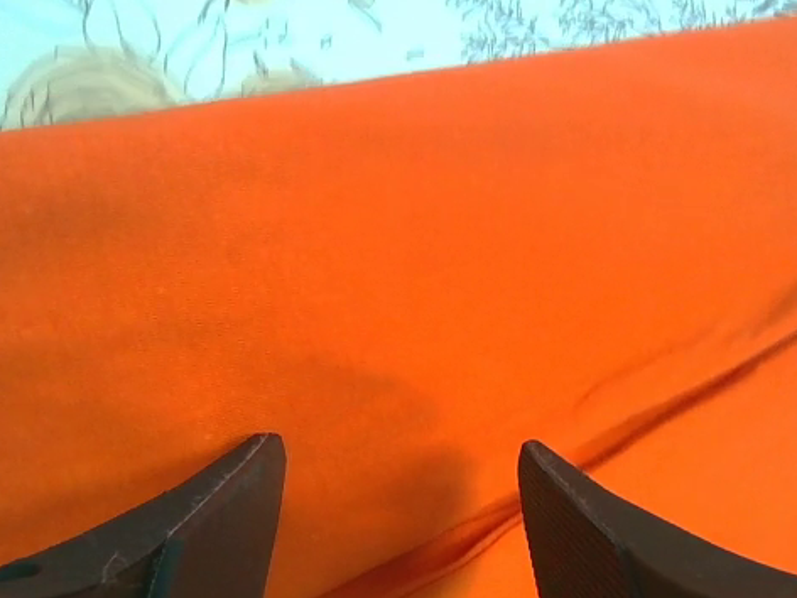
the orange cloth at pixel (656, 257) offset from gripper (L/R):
8.0 cm right.
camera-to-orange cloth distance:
20.4 cm.
